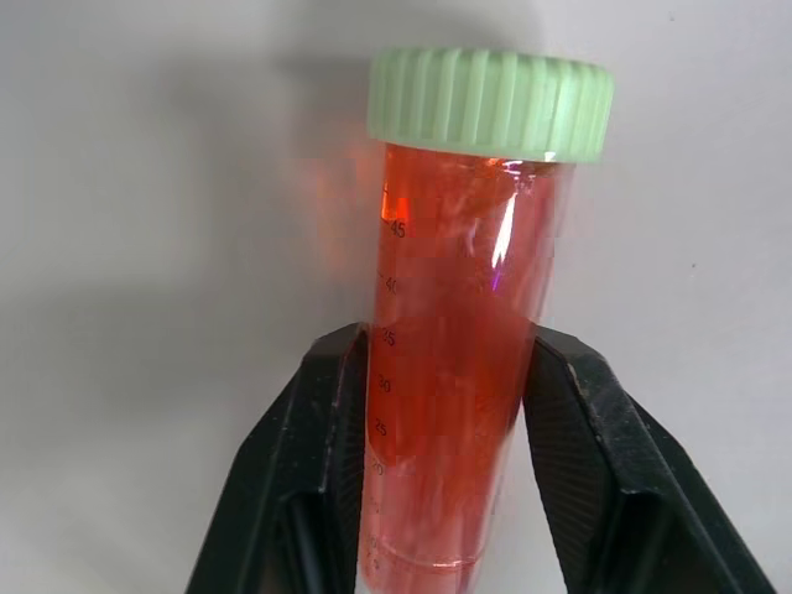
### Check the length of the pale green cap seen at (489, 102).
Approximately 37mm.

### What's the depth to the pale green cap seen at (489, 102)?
Approximately 67mm.

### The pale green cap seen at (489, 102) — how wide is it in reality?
Approximately 14mm.

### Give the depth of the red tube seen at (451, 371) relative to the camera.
Approximately 84mm.

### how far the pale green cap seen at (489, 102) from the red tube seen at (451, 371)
Approximately 43mm.

